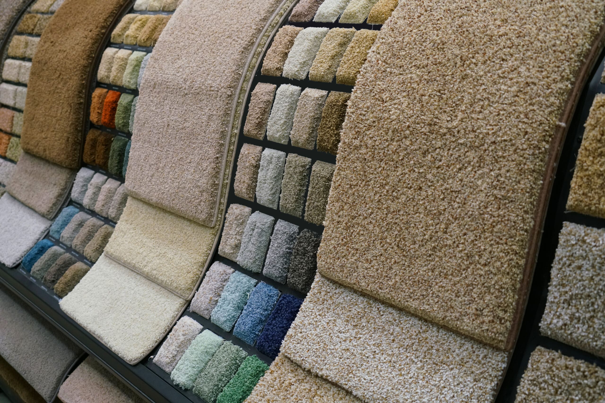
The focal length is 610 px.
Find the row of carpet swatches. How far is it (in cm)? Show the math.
Position in the image: (319, 53)
Edge pixels: (263, 59), (371, 47)
Size in pixels = sqrt((371 - 263)^2 + (59 - 47)^2) = 109 px
Actual size ≈ 29.1 cm
Distance from the camera = focal length * actual size / size in pixels = 610 * 29.1 / 109 = 162.9 cm
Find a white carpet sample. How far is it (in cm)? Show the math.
Position in the image: (270, 178)
Edge pixels: (266, 207), (274, 150)
Size in pixels = sqrt((274 - 266)^2 + (207 - 150)^2) = 58 px
Actual size ≈ 16.1 cm
Distance from the camera = focal length * actual size / size in pixels = 610 * 16.1 / 58 = 169.3 cm
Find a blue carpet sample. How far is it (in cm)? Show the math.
Position in the image: (278, 325)
Edge pixels: (264, 353), (293, 295)
Size in pixels = sqrt((293 - 264)^2 + (353 - 295)^2) = 65 px
Actual size ≈ 17.3 cm
Distance from the camera = focal length * actual size / size in pixels = 610 * 17.3 / 65 = 162.4 cm
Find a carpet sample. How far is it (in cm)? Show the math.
Position in the image: (120, 306)
Edge pixels: (75, 287), (168, 329)
Size in pixels = sqrt((168 - 75)^2 + (329 - 287)^2) = 102 px
Actual size ≈ 32.3 cm
Distance from the camera = focal length * actual size / size in pixels = 610 * 32.3 / 102 = 193.2 cm
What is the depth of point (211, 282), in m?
1.79
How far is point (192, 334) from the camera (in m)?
1.77
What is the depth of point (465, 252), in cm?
125.4
